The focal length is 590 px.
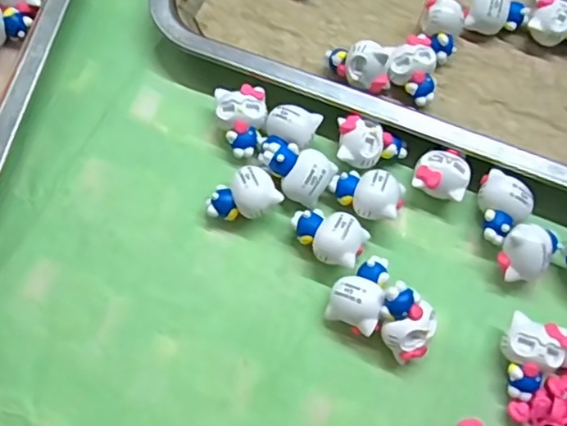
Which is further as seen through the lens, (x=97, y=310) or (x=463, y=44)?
(x=463, y=44)

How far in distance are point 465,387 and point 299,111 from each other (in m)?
0.15

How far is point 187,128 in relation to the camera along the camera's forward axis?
30.6cm

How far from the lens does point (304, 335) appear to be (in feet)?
0.88

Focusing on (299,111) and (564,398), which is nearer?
(564,398)

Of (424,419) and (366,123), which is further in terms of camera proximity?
(366,123)

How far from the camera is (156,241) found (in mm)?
283

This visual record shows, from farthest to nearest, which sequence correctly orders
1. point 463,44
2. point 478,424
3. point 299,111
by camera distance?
point 463,44 → point 299,111 → point 478,424

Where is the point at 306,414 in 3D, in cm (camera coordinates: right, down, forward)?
(1.0, 8.6, 25.4)

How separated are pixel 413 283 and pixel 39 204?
7.20 inches

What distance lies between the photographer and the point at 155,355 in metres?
0.26

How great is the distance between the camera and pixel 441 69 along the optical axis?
0.32 meters

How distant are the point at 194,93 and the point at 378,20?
0.367ft

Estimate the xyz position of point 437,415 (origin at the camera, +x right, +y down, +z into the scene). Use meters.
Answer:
(0.067, 0.088, 0.256)

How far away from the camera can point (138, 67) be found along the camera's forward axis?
319mm

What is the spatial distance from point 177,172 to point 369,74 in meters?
0.11

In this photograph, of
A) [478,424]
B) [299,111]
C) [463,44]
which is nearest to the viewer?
[478,424]

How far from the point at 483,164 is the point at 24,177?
22.4 cm

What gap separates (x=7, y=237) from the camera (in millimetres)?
280

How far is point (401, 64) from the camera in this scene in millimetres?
304

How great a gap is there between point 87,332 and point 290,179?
116mm

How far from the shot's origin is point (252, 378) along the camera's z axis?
260 millimetres

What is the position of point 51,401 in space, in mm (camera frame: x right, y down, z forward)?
(-100, 81, 255)
